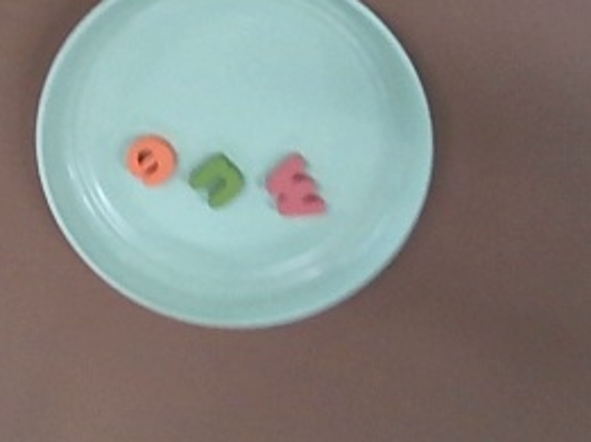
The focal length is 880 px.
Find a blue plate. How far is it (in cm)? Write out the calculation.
Location: (243, 60)
Edge pixels: (97, 6), (370, 278)
Span in pixels = √((370 - 97)² + (278 - 6)²) = 385 px
Real span ≈ 19.8 cm
Distance = focal length · real span / span in pixels = 880 · 19.8 / 385 = 45.3 cm
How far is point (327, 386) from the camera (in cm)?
52.2
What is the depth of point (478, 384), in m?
0.513
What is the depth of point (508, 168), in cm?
45.8
